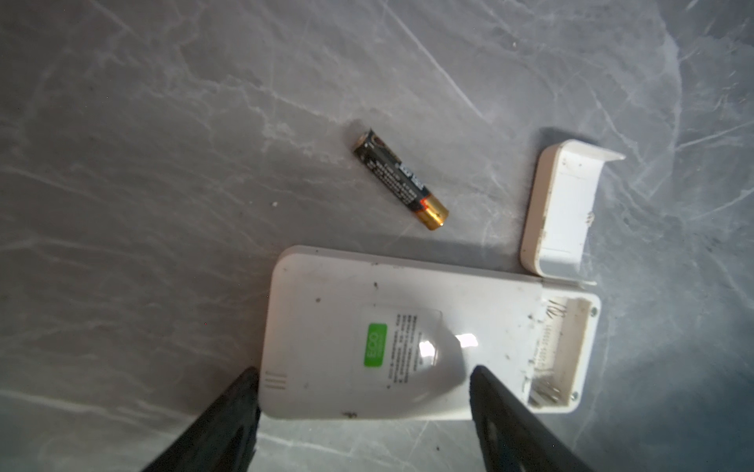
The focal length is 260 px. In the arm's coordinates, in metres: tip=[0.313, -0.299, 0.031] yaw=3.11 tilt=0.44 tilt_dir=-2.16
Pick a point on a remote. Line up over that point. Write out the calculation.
Remote: pixel (325, 294)
Where the gripper would land: (365, 384)
Offset right in the picture: about -0.014 m
Offset up in the picture: about 0.034 m
Picture right, in the arm's axes = (cos(yaw), sin(yaw)) = (cos(3.11), sin(3.11)) = (-1.000, 0.032)
Picture up, in the arm's axes = (-sin(yaw), cos(yaw)) = (-0.032, -1.000)
Move = offset right * picture right + offset up * picture up = -0.014 * (-1.000, 0.032) + 0.034 * (-0.032, -1.000) = (0.013, -0.034) m
Goal = tip + move = (0.313, -0.299) + (0.013, -0.034) = (0.326, -0.333) m
Length of the move = sqrt(0.013^2 + (-0.034)^2) = 0.036 m
Already lined up (within 0.02 m)? 0.036 >= 0.02, so no
